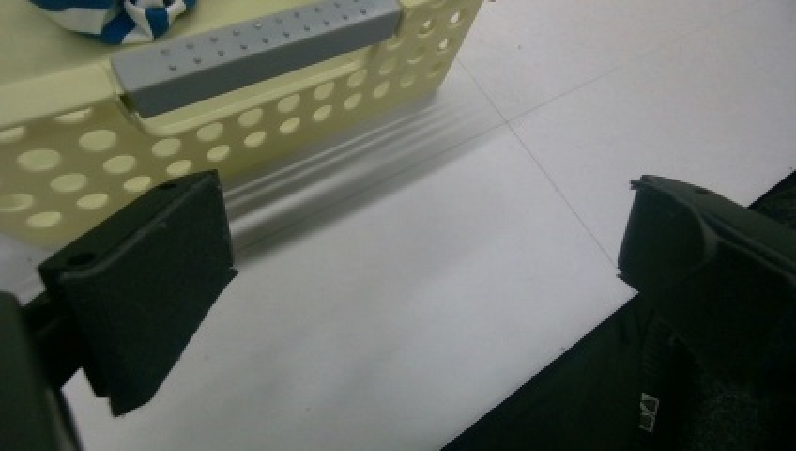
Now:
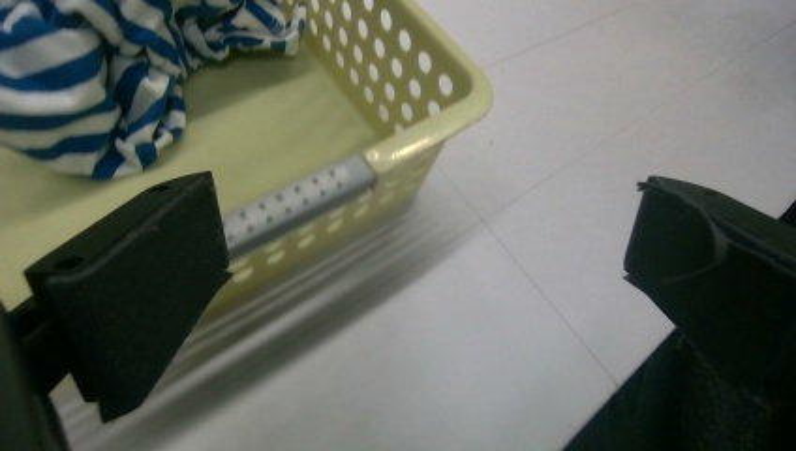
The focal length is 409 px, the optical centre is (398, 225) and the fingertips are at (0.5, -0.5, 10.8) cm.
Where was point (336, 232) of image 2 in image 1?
[354, 110]
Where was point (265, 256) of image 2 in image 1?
[279, 118]
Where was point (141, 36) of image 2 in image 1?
out of view
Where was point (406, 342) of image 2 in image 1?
[419, 230]
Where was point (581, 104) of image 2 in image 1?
[620, 16]
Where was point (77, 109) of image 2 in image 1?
out of view
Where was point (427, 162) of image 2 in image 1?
[453, 41]
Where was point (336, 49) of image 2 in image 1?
out of view
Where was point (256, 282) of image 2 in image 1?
[270, 154]
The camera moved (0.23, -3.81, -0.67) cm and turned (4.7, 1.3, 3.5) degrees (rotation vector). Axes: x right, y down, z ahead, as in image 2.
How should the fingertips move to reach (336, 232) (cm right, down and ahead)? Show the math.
Same point in image 1: (354, 110)
Lens distortion: small
With the camera's turn undone = (354, 110) rotated by (-4.7, -1.3, -3.5) degrees = (340, 148)
Disparity in y = 148 − 232 = -84 px
Pixels from centre = 148 − 225 = -77 px
Depth = (focal length × move down − pixels from centre × move ahead) / disparity = (409 × (-3.81) − (-77) × (-0.67)) / (-84) = (-1558.29 − 51.59) / (-84) = -1609.88 / (-84) = 19.2 cm
Right of the camera = (x − centre x) × depth / focal length = (336 − 398) × 19.2 / 409 = -2.9 cm
Down from the camera = (y − centre y) × depth / focal length = (232 − 225) × 19.2 / 409 = 0.3 cm
From the fingertips = (right, down, depth) − fingertips = (-2.9, 0.3, 19.2) − (0.5, -0.5, 10.8) = (-3.4, 0.8, 8.4) cm
Between the fingers? no
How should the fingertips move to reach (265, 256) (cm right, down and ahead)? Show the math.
Same point in image 1: (279, 118)
Lens distortion: small
With the camera's turn undone = (279, 118) rotated by (-4.7, -1.3, -3.5) degrees = (266, 160)
Disparity in y = 160 − 256 = -96 px
Pixels from centre = 160 − 225 = -65 px
Depth = (focal length × move down − pixels from centre × move ahead) / disparity = (409 × (-3.81) − (-65) × (-0.67)) / (-96) = (-1558.29 − 43.55) / (-96) = -1601.84 / (-96) = 16.7 cm
Right of the camera = (x − centre x) × depth / focal length = (265 − 398) × 16.7 / 409 = -5.4 cm
Down from the camera = (y − centre y) × depth / focal length = (256 − 225) × 16.7 / 409 = 1.3 cm
From the fingertips = (right, down, depth) − fingertips = (-5.4, 1.3, 16.7) − (0.5, -0.5, 10.8) = (-5.9, 1.8, 5.9) cm
Between the fingers? no
